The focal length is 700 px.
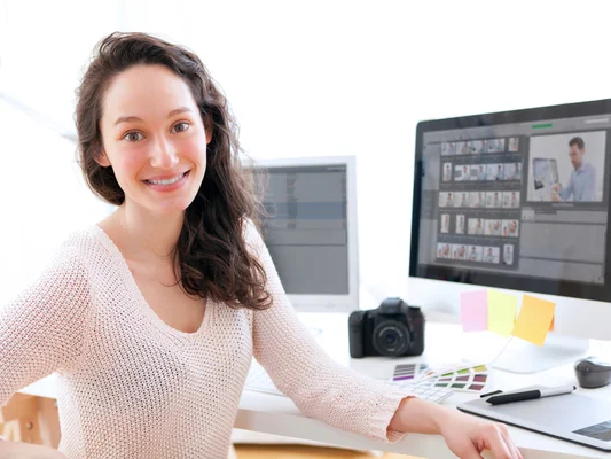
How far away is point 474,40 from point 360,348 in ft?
4.11

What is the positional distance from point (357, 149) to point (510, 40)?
1.96 feet

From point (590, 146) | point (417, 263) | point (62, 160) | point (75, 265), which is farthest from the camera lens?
point (62, 160)

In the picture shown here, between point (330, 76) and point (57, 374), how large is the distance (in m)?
1.61

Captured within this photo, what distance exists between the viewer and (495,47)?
2245 mm

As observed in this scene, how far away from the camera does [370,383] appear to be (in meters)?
1.13

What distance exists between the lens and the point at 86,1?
2377mm

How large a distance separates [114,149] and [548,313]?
0.83 metres

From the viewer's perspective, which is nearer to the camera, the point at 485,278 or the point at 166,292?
the point at 166,292

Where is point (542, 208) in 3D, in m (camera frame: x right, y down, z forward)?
(0.45, -0.04, 1.33)

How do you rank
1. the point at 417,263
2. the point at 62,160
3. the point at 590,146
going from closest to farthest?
the point at 590,146 < the point at 417,263 < the point at 62,160

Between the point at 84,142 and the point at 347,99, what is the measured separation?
1378 millimetres

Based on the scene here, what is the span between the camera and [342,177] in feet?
5.25

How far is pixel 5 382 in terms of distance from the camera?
941mm

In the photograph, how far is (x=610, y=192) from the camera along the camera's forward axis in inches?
48.4

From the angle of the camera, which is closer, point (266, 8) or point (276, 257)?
point (276, 257)

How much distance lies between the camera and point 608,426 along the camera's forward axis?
992 mm

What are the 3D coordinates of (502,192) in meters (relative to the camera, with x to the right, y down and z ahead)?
(0.39, -0.07, 1.39)

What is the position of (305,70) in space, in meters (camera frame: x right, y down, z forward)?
(0.00, -0.55, 2.45)

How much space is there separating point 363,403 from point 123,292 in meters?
0.41

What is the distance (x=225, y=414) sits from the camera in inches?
44.4

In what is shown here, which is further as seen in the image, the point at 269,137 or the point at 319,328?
the point at 269,137

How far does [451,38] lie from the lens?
2283mm
